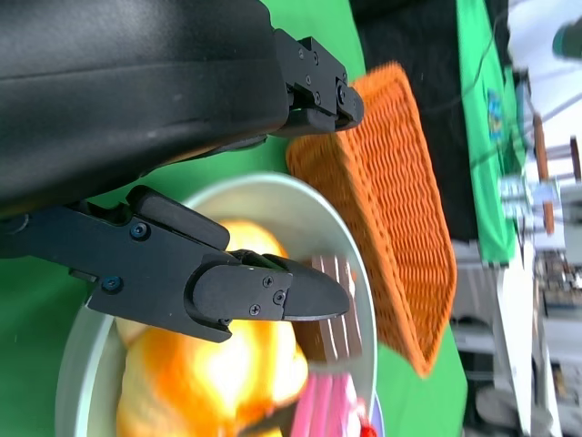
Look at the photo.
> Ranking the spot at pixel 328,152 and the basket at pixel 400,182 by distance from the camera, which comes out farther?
The basket at pixel 400,182.
